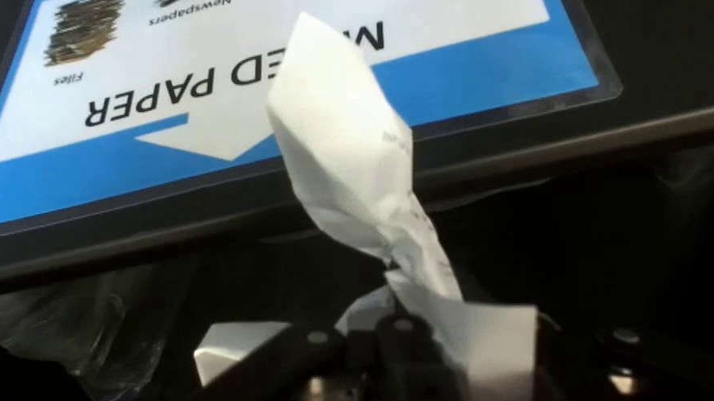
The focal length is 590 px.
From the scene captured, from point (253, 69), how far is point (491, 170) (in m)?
0.120

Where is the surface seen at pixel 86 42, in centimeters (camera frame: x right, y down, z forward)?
(-14.9, -8.7, 31.9)

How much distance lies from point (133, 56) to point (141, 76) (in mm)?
19

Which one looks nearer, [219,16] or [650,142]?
[650,142]

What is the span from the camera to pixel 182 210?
0.769 feet

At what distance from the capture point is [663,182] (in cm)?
28.0

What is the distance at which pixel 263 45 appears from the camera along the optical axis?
27.8cm

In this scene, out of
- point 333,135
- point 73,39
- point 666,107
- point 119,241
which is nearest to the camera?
point 333,135

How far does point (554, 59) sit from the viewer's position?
0.759 ft

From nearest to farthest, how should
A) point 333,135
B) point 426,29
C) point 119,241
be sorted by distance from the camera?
point 333,135 < point 119,241 < point 426,29

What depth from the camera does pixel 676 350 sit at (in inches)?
4.66

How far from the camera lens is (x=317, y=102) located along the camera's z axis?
149 mm

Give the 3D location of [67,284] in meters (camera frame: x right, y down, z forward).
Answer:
(-0.174, 0.050, 0.344)

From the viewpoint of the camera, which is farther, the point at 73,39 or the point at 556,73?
the point at 73,39

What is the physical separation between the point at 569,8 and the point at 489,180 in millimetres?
82

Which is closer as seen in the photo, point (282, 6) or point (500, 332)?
point (500, 332)

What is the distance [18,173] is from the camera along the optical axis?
270mm

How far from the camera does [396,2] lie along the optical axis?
272 millimetres

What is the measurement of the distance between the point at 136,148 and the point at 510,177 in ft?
0.523

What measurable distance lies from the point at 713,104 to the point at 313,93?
0.142 m

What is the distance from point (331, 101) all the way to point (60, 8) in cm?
27.6

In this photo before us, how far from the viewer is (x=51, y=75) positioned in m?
0.309

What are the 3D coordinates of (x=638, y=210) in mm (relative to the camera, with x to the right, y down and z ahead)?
(140, 5, 306)
